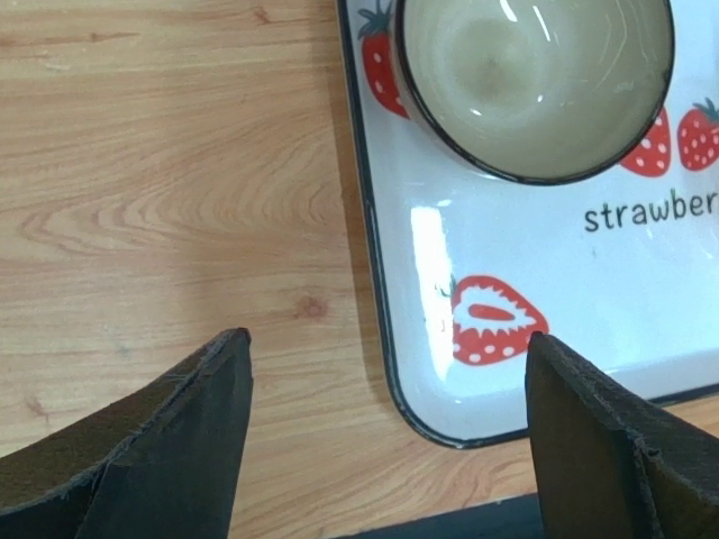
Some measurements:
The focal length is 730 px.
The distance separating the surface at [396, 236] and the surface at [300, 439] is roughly 11.0 centimetres.
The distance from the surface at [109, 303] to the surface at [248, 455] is 9.7 centimetres.
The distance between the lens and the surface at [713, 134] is 40.3 centimetres.
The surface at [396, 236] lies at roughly 36.1 centimetres from the camera.
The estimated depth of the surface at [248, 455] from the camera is 35.4 centimetres.
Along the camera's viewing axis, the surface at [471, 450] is 38.0 centimetres out.
